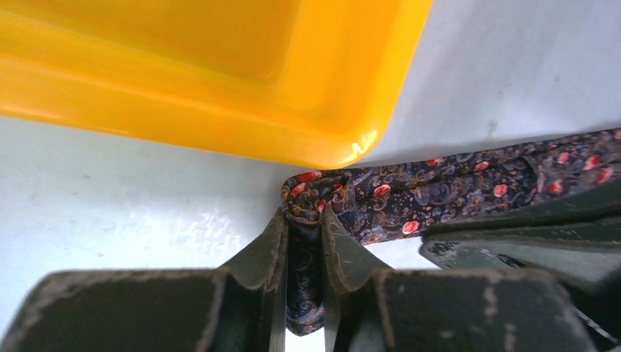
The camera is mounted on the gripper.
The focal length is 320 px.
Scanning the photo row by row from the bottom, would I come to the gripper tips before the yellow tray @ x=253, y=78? Yes.
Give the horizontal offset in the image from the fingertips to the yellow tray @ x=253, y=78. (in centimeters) Left 2.3 cm.
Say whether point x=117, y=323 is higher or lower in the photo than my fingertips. Lower.
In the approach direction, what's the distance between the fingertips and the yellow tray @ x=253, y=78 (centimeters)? Roughly 3.7 cm.
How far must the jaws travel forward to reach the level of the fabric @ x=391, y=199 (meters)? Roughly 0.029 m.
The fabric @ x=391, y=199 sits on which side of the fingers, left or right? Right.
